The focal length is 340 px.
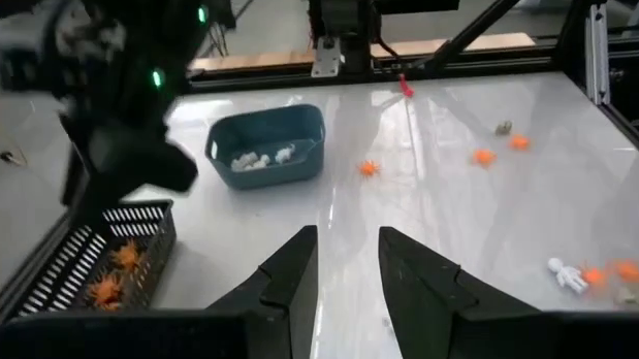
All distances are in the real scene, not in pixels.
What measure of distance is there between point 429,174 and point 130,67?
340 mm

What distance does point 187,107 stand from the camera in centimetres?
61.9

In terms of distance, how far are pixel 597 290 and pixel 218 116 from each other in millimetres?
556

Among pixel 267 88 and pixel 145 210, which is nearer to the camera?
pixel 145 210

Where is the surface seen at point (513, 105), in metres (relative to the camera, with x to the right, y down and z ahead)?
(0.297, -0.113, 0.510)

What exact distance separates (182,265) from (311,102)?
34.4cm

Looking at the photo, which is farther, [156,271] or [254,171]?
[254,171]

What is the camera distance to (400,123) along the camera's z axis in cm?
51.0

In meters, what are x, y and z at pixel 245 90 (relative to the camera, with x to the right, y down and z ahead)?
(-0.143, -0.171, 0.642)

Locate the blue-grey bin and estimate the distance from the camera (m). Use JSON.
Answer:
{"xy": [266, 145], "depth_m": 0.497}

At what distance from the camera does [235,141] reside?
19.15 inches

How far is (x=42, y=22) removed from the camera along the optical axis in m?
0.196

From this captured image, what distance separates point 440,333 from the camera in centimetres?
6.4

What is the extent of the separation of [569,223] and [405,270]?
14.15 inches

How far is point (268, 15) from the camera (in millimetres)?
3434

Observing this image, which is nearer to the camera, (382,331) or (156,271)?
(382,331)

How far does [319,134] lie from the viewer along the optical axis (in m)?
0.470

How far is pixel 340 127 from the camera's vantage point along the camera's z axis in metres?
0.519
